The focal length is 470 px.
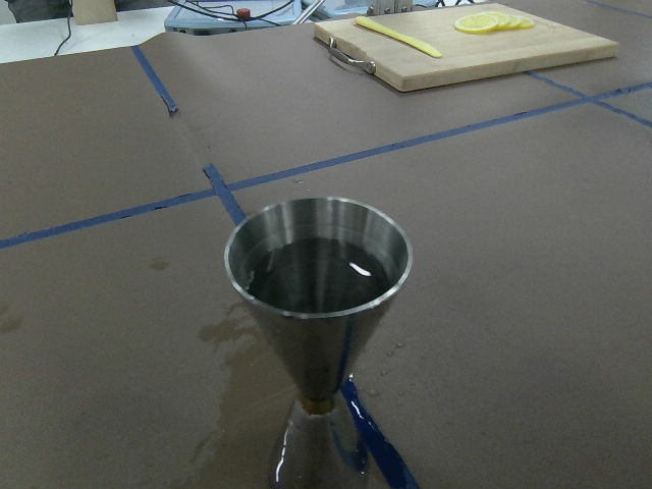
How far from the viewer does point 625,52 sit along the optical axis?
0.627 meters

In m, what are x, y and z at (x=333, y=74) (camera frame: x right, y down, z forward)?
(0.008, -0.201, 0.553)

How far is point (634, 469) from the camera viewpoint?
194mm

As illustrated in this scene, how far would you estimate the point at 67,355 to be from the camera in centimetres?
23.9

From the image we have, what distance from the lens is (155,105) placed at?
0.483 m

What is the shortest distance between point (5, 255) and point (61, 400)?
133mm

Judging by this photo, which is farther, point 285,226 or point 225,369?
point 225,369

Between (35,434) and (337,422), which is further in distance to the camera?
(35,434)

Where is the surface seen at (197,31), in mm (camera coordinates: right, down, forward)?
(-274, -458, 1003)

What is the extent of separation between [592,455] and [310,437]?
123mm

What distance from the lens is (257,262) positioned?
135mm

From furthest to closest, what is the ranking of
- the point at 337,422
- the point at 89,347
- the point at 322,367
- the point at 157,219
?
the point at 157,219 > the point at 89,347 > the point at 337,422 > the point at 322,367

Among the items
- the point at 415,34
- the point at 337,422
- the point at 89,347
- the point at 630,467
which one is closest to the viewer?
the point at 337,422

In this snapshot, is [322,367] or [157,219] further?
[157,219]

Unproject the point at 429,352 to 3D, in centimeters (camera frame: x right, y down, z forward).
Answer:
(5.2, 5.4, 24.0)

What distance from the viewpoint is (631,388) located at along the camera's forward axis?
22.4cm

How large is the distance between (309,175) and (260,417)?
0.212m

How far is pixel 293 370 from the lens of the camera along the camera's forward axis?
137 millimetres

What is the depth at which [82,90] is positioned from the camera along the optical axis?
0.514m

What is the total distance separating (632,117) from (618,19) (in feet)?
1.387

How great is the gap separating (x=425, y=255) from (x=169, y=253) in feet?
0.533

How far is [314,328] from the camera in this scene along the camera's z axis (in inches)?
4.41

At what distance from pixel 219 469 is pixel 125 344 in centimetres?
8.8
